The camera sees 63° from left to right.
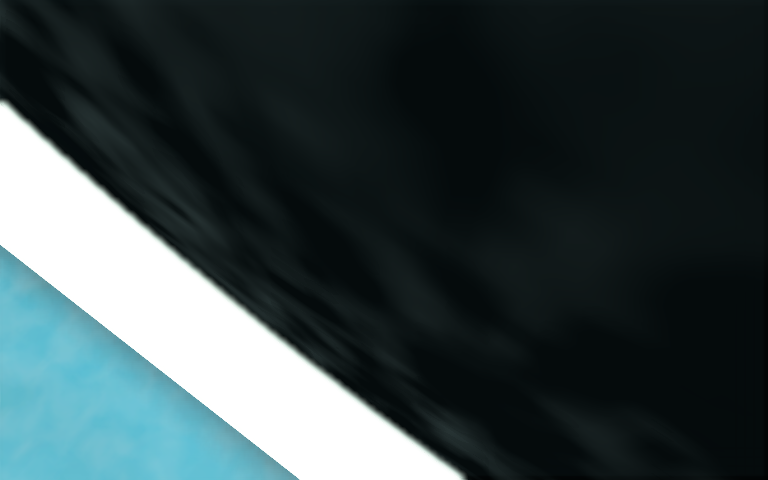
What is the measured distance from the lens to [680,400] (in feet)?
0.391

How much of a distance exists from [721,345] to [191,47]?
0.112m

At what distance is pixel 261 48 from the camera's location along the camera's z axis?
0.369ft

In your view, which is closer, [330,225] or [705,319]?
[705,319]

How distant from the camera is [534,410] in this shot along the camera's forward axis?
177mm

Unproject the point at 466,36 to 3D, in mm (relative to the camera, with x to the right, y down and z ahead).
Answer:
(10, -25, 79)

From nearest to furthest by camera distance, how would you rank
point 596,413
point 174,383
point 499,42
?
point 499,42 < point 596,413 < point 174,383

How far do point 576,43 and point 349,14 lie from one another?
3.5 cm

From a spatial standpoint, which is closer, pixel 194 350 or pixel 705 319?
pixel 194 350

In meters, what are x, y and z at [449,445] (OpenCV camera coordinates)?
(0.030, 0.096, 0.294)

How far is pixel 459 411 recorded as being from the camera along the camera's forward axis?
231 millimetres

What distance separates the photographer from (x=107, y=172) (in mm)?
286

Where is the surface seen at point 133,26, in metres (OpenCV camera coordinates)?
(-0.055, -0.047, 0.140)

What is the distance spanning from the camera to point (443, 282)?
5.71 inches

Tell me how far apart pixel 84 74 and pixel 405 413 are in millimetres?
198

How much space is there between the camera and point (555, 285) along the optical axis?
11.4 centimetres

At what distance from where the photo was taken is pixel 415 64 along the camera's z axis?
0.089 metres

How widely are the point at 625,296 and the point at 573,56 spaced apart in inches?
1.86

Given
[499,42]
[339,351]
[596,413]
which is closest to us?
[499,42]

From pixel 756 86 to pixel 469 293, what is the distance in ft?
0.284

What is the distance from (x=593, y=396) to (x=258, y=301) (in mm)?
195

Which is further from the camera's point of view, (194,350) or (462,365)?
(462,365)

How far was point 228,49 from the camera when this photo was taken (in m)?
0.120
